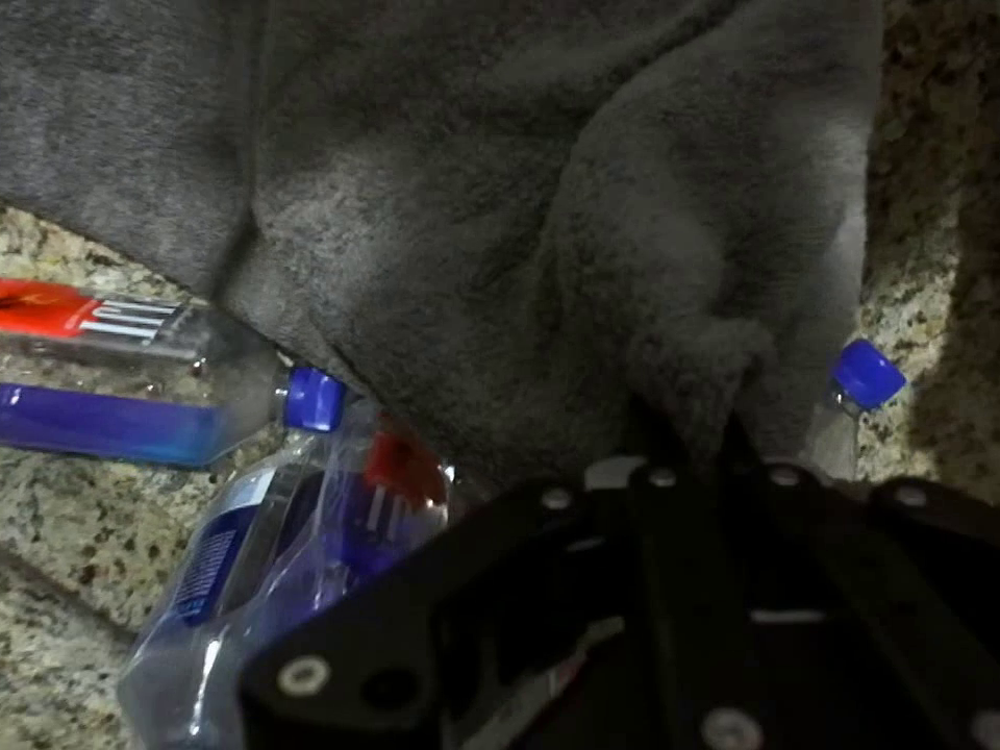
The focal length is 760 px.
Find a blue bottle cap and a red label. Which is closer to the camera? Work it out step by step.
Blue bottle cap: at (868, 372), depth: about 35.3 cm
Red label: at (33, 311), depth: about 30.6 cm
Comparison: 30.6 < 35.3
Closer: red label
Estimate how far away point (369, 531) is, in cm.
35.1
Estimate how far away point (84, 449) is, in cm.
33.1
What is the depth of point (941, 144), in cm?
34.5
